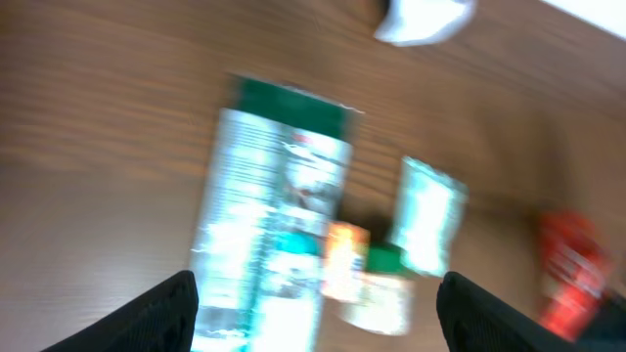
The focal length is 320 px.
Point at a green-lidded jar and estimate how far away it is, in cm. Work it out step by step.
Position in the image: (379, 313)
Edge pixels: (372, 332), (393, 245)
Apparent size = sqrt((393 - 372)**2 + (332 - 245)**2) = 89 px
Real size ~ 8.9 cm
Distance from the camera = focal length * real size / apparent size = 320 * 8.9 / 89 = 32.0 cm
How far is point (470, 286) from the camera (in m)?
0.081
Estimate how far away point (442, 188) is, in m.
0.406
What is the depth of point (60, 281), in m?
0.275
